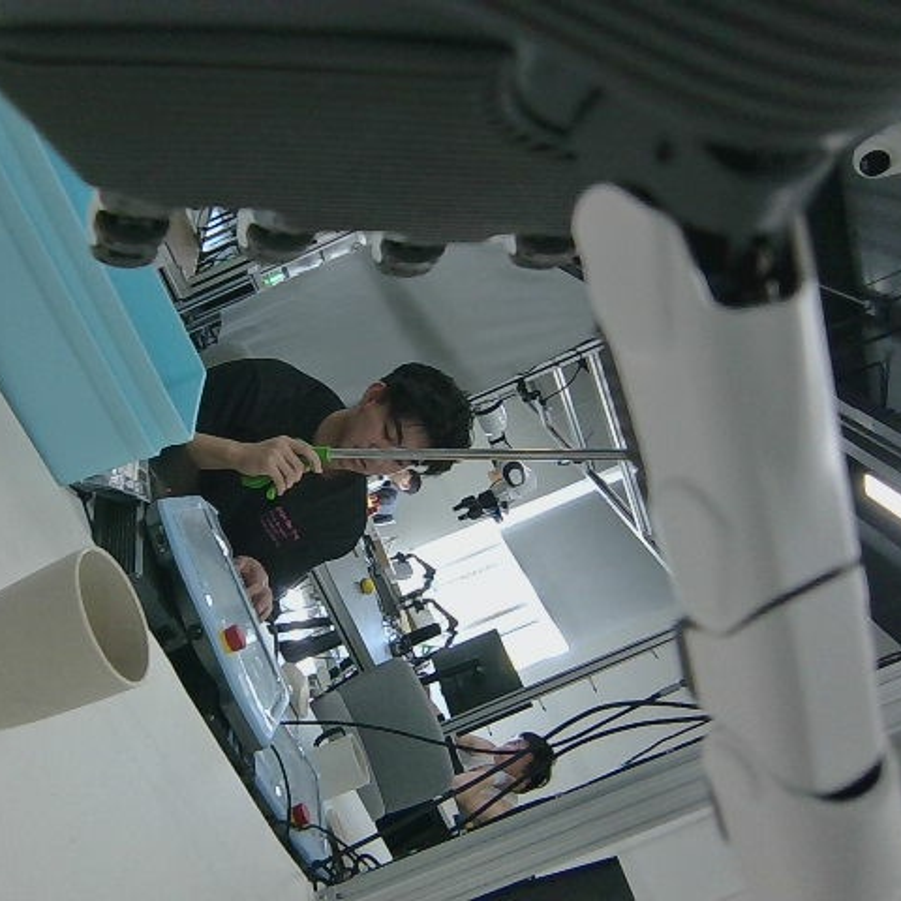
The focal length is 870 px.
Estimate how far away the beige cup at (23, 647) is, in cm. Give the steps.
Real size ≈ 6.9 cm
Opposite edges: (0, 589), (50, 715)
Size in the image = √((50 − 0)² + (715 − 589)²) = 136 px
Depth = focal length × real size / size in the image = 870 × 6.9 / 136 = 44.1 cm
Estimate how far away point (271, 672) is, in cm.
107.4
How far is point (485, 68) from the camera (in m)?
0.07
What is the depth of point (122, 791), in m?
0.62
